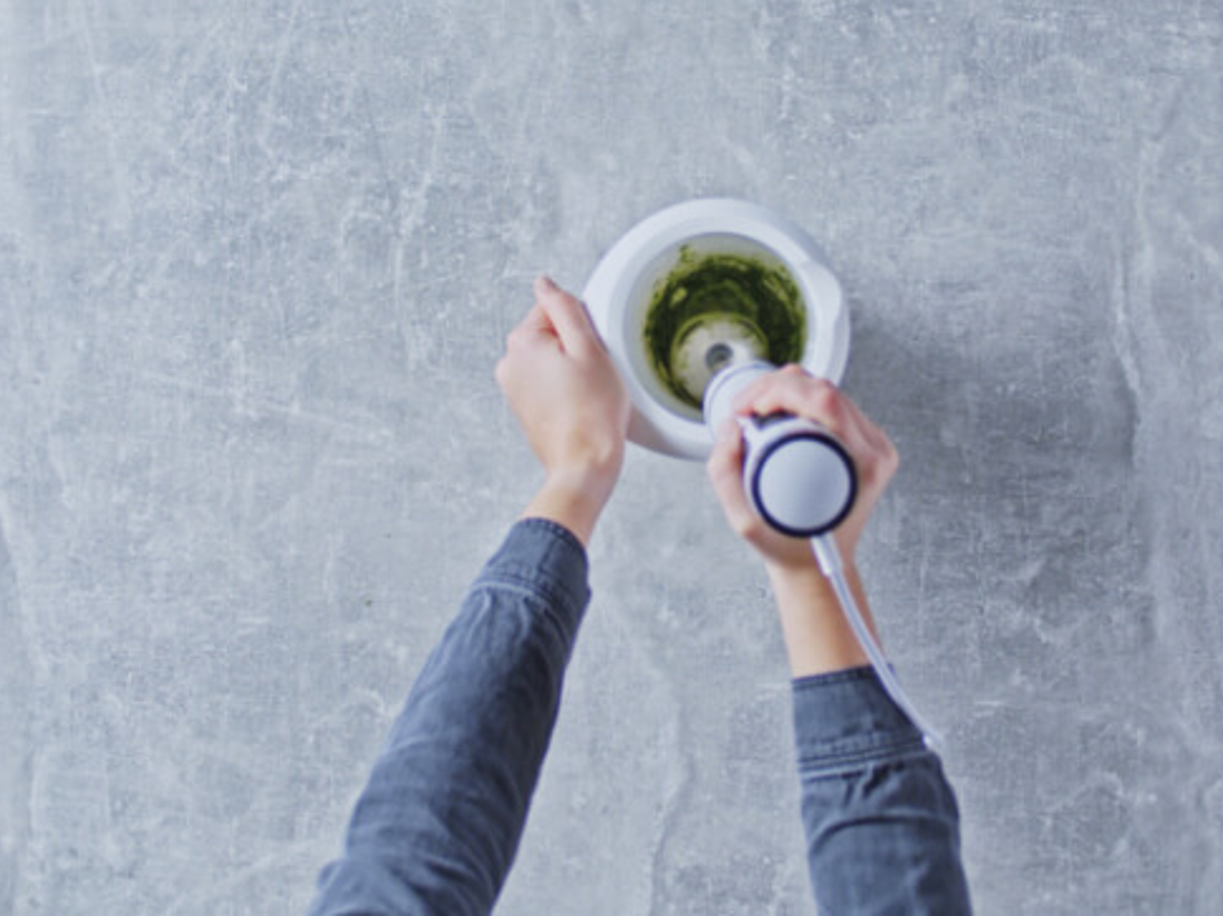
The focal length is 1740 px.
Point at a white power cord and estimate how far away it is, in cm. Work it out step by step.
Position in the image: (863, 632)
Edges: (815, 536), (929, 748)
Size in the image = √((929 - 815)² + (748 - 536)²) = 241 px
Actual size ≈ 13.5 cm
Distance = focal length · actual size / size in the image = 1740 · 13.5 / 241 = 97.5 cm
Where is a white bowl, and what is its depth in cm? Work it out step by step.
Position in the image: (659, 258)
Edges: (614, 359), (810, 238)
Size in the image = √((810 - 614)² + (359 - 238)²) = 230 px
Actual size ≈ 14.8 cm
Distance = focal length · actual size / size in the image = 1740 · 14.8 / 230 = 112.0 cm
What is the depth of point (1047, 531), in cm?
130.7
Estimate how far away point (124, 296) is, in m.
1.339
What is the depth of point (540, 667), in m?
1.060
